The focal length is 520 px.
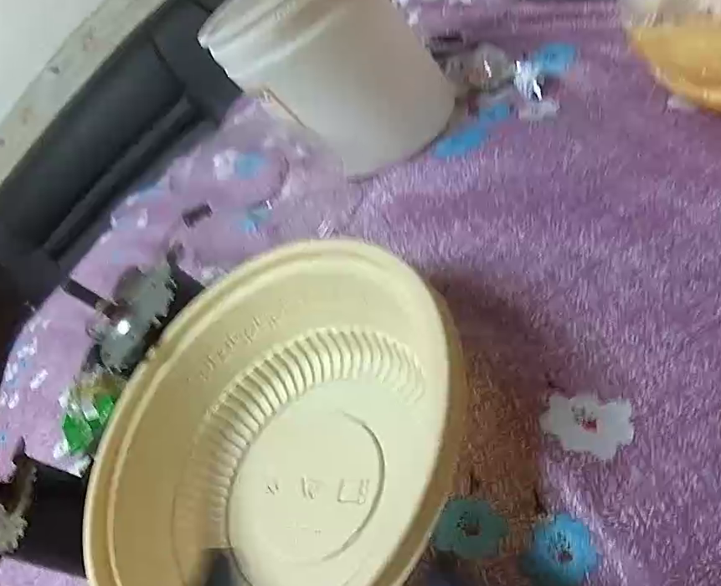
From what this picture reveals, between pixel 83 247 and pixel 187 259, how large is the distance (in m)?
1.13

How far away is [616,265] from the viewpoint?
0.16m

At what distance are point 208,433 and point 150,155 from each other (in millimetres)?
1180

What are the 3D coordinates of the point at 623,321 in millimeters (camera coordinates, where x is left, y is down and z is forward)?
(-82, 4, 146)

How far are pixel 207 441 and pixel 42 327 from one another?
40.3cm

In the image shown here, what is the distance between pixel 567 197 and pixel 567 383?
8.0 cm

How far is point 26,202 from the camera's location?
3.970 feet

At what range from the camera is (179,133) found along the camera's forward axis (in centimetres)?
116.8

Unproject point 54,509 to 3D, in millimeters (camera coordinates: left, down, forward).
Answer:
(153, 99, 205)

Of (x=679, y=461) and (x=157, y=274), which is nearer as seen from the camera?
(x=679, y=461)

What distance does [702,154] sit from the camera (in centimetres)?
16.2

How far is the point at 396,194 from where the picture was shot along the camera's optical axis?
0.24 metres

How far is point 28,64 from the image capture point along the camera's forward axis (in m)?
1.17

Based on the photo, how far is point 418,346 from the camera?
130 millimetres

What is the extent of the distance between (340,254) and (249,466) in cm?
8.0

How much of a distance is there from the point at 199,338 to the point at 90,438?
0.13m

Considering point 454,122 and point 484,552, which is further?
point 454,122

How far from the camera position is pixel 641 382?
0.430 feet

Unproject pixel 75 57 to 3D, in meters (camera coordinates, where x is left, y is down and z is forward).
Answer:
(0.768, -0.732, 1.201)

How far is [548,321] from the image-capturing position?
160mm

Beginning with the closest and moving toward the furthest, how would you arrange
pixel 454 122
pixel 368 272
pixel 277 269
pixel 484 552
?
1. pixel 484 552
2. pixel 368 272
3. pixel 277 269
4. pixel 454 122

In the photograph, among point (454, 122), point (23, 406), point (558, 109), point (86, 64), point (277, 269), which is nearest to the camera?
point (277, 269)

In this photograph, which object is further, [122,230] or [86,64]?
[86,64]
